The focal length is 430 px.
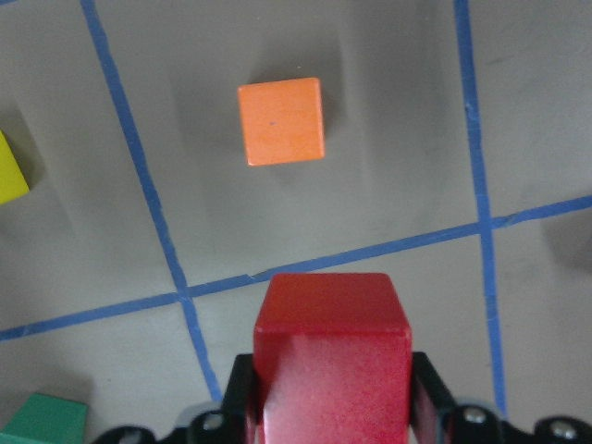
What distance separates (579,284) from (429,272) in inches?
4.99

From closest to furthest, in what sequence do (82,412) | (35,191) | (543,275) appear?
1. (35,191)
2. (543,275)
3. (82,412)

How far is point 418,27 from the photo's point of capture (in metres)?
0.294

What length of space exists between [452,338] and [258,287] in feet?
0.562

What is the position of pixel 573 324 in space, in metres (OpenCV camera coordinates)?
(0.235, 0.087, 0.366)

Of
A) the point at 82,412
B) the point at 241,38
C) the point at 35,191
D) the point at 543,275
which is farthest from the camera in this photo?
the point at 82,412

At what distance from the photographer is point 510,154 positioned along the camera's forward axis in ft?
1.052

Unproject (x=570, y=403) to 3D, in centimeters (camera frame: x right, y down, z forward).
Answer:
(24.9, 16.6, 39.1)

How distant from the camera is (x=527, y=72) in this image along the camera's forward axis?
0.304m

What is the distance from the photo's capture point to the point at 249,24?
11.47 inches

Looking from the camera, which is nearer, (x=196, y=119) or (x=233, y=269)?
(x=196, y=119)

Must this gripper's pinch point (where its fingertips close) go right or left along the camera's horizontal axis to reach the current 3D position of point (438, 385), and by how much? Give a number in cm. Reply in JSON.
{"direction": "right", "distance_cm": 3.1}

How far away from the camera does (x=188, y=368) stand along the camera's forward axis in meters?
0.372

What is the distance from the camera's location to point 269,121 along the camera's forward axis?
26.3cm

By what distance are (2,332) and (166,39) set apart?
27.7 centimetres

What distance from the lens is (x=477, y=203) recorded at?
332 millimetres

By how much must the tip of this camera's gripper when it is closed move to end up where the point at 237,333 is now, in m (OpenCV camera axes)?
(-0.063, 0.036, 0.202)

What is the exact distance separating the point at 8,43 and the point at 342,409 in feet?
1.050

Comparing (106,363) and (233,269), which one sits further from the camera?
(106,363)

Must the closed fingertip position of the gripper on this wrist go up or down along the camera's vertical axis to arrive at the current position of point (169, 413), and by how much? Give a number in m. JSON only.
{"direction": "down", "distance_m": 0.115}

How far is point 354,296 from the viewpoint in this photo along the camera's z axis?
152 millimetres

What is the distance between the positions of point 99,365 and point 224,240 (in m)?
0.160

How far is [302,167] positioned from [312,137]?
0.057 m

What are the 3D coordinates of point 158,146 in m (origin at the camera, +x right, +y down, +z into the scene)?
(-0.102, -0.055, 0.315)

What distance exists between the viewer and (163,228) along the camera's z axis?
0.333m

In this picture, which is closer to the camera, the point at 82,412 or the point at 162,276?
the point at 162,276

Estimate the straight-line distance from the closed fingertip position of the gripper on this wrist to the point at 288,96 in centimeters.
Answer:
16.7
